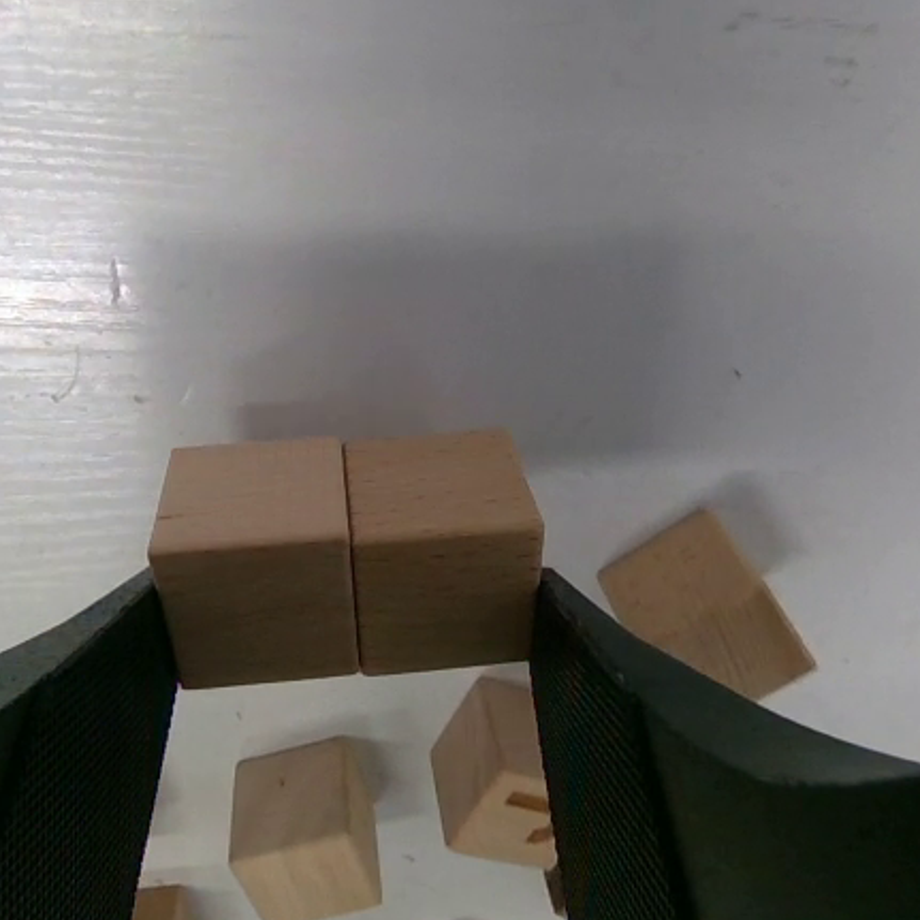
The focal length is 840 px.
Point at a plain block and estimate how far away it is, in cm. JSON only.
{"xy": [304, 844], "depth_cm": 18.9}
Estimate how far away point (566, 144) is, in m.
0.14
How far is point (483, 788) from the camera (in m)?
0.19
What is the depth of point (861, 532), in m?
0.20
